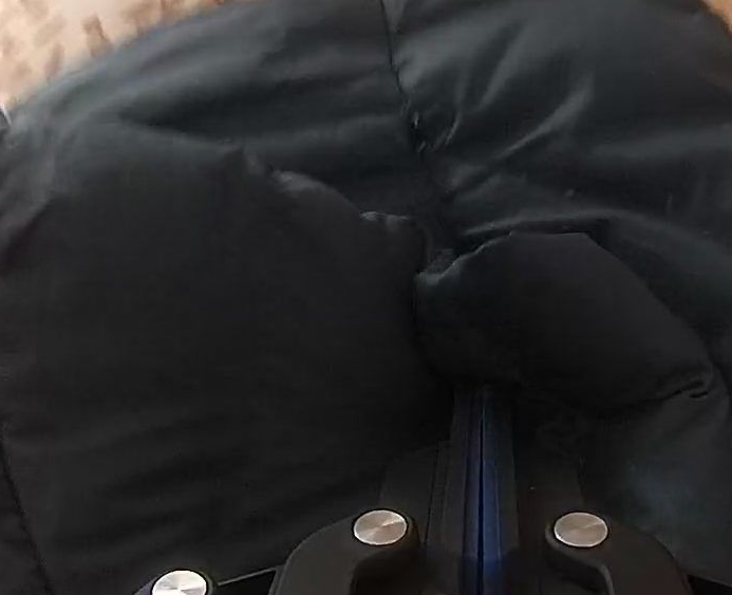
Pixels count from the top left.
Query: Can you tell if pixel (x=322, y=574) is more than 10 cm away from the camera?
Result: No.
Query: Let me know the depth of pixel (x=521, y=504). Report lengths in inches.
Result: 3.4
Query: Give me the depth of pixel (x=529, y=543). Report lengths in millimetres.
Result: 79
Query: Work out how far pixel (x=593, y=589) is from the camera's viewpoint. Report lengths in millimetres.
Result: 70
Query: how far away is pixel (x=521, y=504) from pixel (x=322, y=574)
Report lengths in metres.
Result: 0.030
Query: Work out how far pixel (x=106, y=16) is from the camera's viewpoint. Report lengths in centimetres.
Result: 38.5
